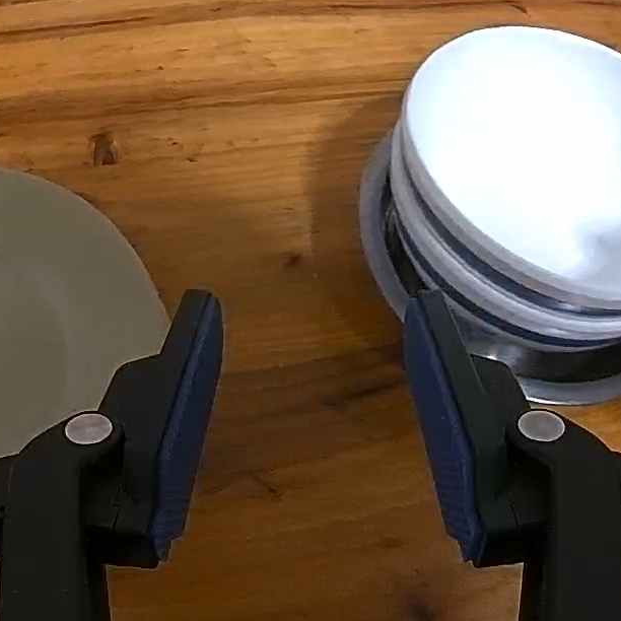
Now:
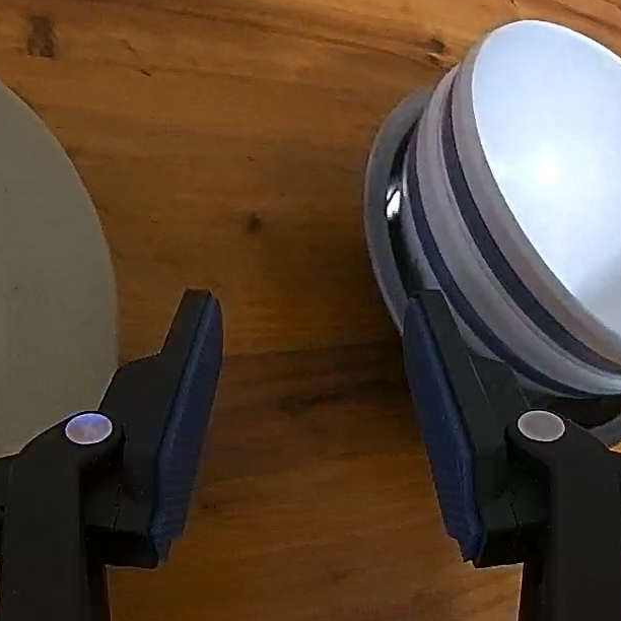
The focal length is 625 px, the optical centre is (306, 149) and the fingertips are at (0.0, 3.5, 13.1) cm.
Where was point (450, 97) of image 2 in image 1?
[401, 121]
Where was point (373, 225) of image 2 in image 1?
[373, 242]
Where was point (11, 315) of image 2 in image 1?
[90, 355]
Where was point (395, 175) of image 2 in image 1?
[387, 196]
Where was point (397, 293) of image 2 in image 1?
[399, 296]
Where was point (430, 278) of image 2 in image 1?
[428, 279]
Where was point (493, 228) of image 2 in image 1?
[451, 228]
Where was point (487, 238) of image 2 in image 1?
[451, 238]
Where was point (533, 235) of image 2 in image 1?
[487, 228]
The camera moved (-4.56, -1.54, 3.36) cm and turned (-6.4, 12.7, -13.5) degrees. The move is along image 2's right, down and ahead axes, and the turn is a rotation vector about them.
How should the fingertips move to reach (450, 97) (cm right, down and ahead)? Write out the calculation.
Match in image 1: (401, 121)
Lens distortion: small
With the camera's turn undone = (401, 121) rotated by (6.4, -12.7, 13.5) degrees = (275, 58)
Disparity in x = 275 - 450 = -175 px
Pixels from centre = 275 - 306 = -31 px
Depth = (focal length · move right - pixels from centre · move ahead) / disparity = (625 · (-4.56) - (-31) · 3.36) / (-175) = (-2850 - (-104.16)) / (-175) = -2745.84 / (-175) = 15.7 cm
Right of the camera = (x - centre x) · depth / focal length = (450 - 306) · 15.7 / 625 = 3.6 cm
Down from the camera = (y - centre y) · depth / focal length = (97 - 149) · 15.7 / 625 = -1.3 cm
Offset = (right, down, depth) - fingertips = (3.6, -1.3, 15.7) - (0.0, 3.5, 13.1) = (3.6, -4.8, 2.6) cm
Between the fingers? no
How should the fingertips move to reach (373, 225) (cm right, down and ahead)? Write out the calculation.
Match in image 1: (373, 242)
Lens distortion: small
With the camera's turn undone = (373, 242) rotated by (6.4, -12.7, 13.5) degrees = (220, 169)
Disparity in x = 220 - 373 = -153 px
Pixels from centre = 220 - 306 = -86 px
Depth = (focal length · move right - pixels from centre · move ahead) / disparity = (625 · (-4.56) - (-86) · 3.36) / (-153) = (-2850 - (-288.96)) / (-153) = -2561.04 / (-153) = 16.7 cm
Right of the camera = (x - centre x) · depth / focal length = (373 - 306) · 16.7 / 625 = 1.8 cm
Down from the camera = (y - centre y) · depth / focal length = (225 - 149) · 16.7 / 625 = 2.0 cm
Offset = (right, down, depth) - fingertips = (1.8, 2.0, 16.7) - (0.0, 3.5, 13.1) = (1.8, -1.5, 3.6) cm
Between the fingers? no
